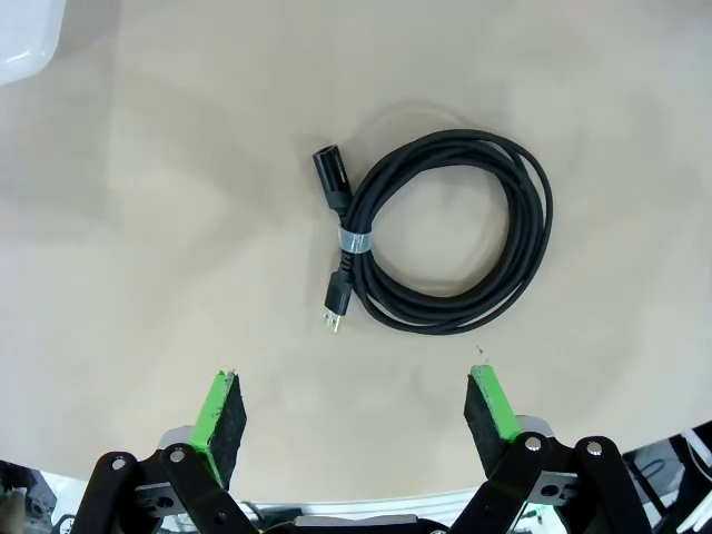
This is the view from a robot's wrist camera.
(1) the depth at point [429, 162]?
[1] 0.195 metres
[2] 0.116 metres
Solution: 1
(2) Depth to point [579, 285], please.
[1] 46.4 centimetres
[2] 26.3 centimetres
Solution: 2
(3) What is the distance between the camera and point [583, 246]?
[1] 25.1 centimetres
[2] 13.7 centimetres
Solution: 1
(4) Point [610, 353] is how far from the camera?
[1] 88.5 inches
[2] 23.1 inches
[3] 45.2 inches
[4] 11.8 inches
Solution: 4
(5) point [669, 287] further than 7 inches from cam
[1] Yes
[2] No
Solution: 1
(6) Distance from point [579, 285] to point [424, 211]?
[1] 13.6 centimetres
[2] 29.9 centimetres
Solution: 1
